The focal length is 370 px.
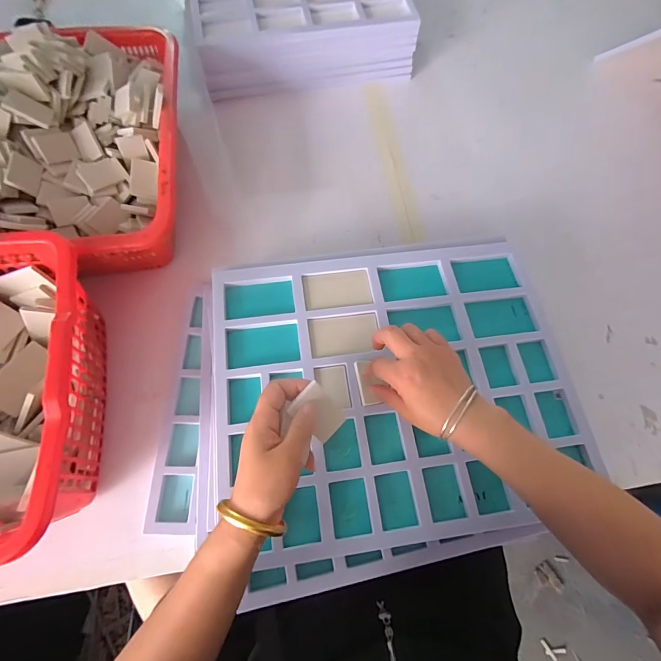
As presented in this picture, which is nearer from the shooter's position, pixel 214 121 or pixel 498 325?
pixel 498 325

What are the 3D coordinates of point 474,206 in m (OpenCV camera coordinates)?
(0.282, -0.244, 0.720)

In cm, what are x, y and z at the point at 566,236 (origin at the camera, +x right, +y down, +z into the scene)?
(44.5, -17.8, 69.3)

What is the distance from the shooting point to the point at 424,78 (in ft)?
2.628

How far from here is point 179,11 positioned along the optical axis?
31.26 inches

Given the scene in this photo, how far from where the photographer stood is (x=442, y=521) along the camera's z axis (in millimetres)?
388

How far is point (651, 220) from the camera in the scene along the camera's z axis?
68.0cm

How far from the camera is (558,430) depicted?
1.463 feet

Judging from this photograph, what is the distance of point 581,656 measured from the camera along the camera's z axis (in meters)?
0.985

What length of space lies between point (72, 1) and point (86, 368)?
85.9cm

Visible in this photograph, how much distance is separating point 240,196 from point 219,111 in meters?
0.203

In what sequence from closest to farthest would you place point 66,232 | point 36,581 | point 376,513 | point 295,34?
point 376,513
point 36,581
point 66,232
point 295,34

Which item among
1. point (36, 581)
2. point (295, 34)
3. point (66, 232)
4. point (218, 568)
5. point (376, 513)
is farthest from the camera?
point (295, 34)

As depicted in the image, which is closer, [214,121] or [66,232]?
[66,232]

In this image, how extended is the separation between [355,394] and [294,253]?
0.986ft

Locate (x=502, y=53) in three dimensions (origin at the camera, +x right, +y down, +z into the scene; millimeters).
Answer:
(408, -656, 869)

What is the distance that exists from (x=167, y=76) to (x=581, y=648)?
162.1cm

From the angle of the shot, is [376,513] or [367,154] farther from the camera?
[367,154]

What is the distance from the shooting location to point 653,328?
0.595 meters

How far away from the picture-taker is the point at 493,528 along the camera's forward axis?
0.385 m

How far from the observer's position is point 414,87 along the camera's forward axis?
785 mm

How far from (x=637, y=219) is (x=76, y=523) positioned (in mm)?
1031

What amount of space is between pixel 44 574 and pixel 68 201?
1.667 feet
